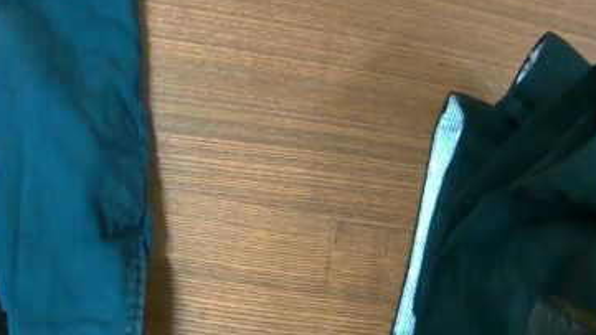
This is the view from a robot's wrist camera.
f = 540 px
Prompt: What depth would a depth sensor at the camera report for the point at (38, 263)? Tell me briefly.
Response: 10.6 inches or so.

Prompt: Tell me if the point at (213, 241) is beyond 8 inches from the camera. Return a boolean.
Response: true

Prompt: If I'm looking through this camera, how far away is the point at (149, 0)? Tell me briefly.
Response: It's about 14.6 inches away.

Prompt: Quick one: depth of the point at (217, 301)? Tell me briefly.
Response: 13.4 inches, roughly.

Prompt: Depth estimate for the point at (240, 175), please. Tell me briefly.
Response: 14.2 inches.

